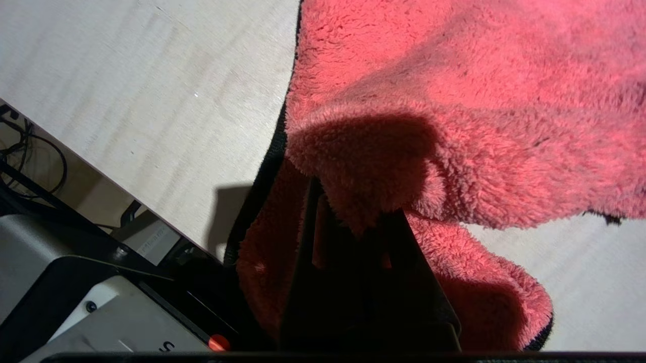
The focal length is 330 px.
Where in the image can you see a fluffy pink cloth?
(454,90)

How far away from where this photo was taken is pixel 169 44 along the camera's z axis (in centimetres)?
16.1

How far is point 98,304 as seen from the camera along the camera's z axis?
22.4cm

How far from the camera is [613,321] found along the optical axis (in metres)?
0.148

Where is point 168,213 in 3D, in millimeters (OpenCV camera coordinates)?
(-70, 13, 145)

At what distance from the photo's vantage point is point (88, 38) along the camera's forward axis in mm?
162

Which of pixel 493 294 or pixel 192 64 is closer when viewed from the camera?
pixel 493 294

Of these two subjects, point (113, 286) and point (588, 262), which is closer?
point (588, 262)

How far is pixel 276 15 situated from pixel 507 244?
0.504ft

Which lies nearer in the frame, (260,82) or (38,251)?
(260,82)

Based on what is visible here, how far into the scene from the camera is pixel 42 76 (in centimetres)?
16.1

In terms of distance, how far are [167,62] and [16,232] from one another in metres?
0.163

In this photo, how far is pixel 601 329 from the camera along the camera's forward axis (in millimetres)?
148

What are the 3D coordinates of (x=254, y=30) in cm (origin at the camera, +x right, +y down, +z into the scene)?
(-3.4, -7.5, 15.8)

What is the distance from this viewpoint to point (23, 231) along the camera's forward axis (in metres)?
0.212

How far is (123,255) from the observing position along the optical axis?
9.96 inches

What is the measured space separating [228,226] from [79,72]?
111 mm

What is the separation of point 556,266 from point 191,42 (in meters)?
0.205
